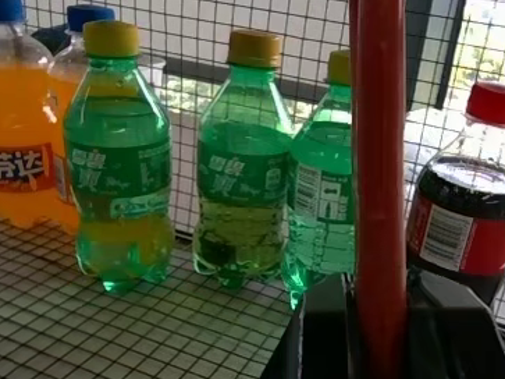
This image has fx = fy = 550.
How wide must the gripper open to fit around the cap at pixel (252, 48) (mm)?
About 19 mm.
